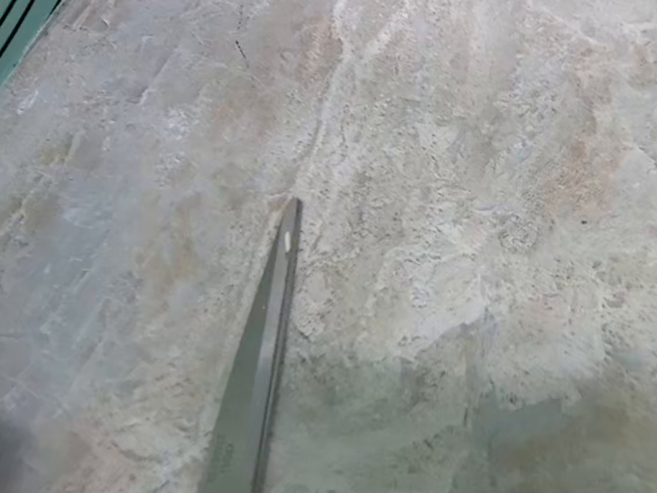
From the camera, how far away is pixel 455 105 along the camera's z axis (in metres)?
0.22

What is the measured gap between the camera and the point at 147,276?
0.21 m

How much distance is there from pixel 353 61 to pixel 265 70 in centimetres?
3.3

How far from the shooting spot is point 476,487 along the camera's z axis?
155 millimetres

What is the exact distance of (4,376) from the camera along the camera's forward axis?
0.687 ft

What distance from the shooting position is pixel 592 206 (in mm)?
182

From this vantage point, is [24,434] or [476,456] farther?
[24,434]

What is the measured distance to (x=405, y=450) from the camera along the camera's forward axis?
16.5 centimetres

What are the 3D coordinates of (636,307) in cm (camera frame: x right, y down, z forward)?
(8.9, 1.8, 16.3)

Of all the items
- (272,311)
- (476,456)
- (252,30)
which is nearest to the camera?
(476,456)

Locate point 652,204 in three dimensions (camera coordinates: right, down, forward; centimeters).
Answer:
(10.2, -1.2, 17.6)

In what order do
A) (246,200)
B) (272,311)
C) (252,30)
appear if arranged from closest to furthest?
(272,311) → (246,200) → (252,30)

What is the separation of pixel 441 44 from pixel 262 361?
128 mm

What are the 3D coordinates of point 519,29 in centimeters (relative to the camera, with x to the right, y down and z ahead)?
(7.4, -8.0, 22.7)

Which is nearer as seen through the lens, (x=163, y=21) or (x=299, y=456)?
(x=299, y=456)

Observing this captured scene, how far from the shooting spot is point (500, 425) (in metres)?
0.16

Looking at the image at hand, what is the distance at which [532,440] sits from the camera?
15.6cm

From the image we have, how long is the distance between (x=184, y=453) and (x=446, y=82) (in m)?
0.14

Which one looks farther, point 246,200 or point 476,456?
point 246,200

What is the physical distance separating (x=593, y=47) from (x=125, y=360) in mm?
183

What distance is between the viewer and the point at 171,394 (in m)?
0.19

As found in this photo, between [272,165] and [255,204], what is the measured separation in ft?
0.05
